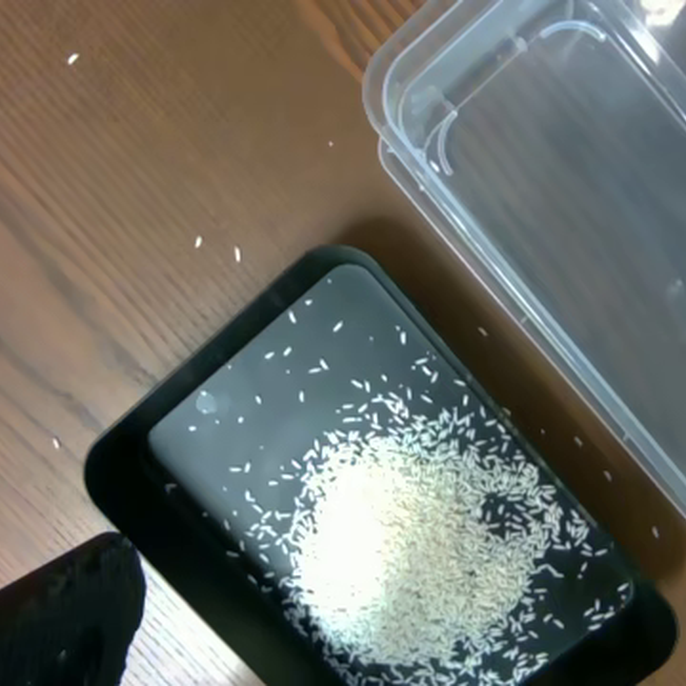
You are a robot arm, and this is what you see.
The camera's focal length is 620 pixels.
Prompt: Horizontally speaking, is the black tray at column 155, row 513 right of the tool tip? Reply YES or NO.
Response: NO.

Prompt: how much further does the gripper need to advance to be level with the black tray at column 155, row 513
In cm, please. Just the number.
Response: 19.4

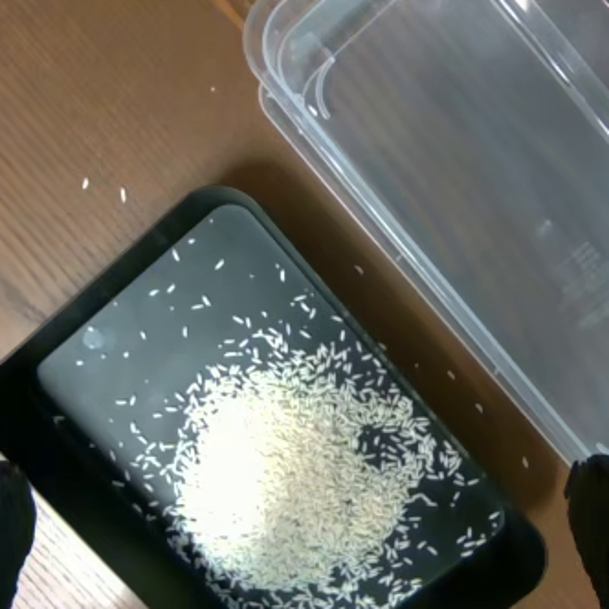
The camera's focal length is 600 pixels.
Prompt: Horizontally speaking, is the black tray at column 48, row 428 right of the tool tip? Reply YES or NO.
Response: NO.

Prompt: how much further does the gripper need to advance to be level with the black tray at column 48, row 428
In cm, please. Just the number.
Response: 20.1

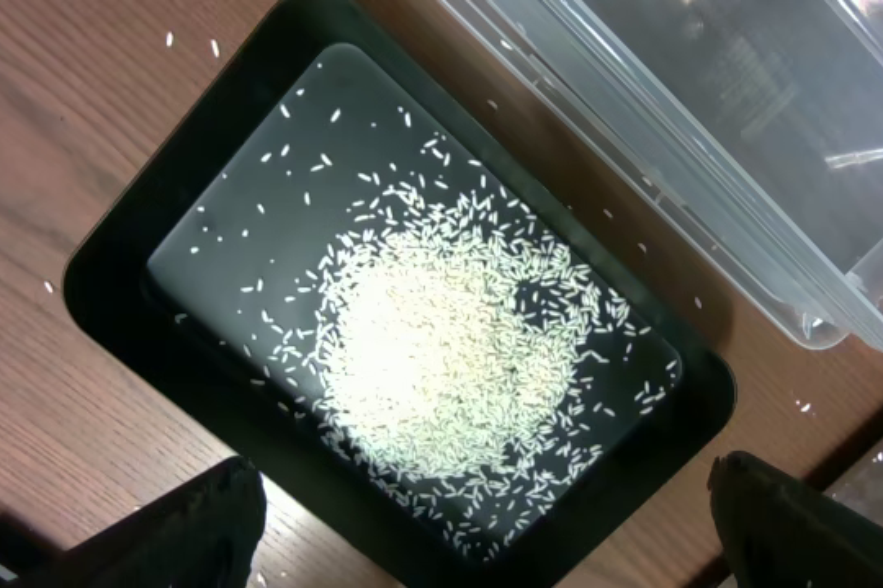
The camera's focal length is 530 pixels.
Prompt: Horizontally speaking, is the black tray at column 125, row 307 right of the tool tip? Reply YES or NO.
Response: NO.

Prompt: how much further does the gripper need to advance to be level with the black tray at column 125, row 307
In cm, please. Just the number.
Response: 16.0

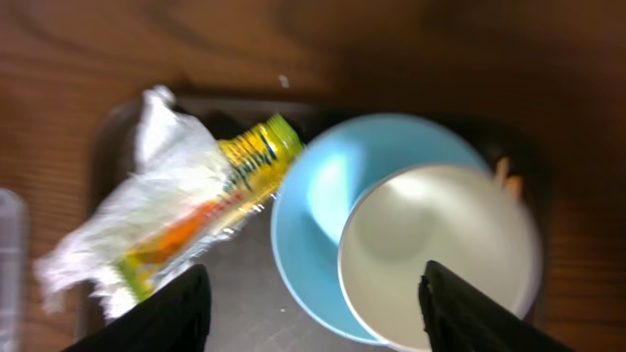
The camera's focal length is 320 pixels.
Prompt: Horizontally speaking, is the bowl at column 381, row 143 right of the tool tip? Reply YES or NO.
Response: YES.

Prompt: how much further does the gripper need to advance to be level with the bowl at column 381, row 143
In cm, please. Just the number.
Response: 9.7

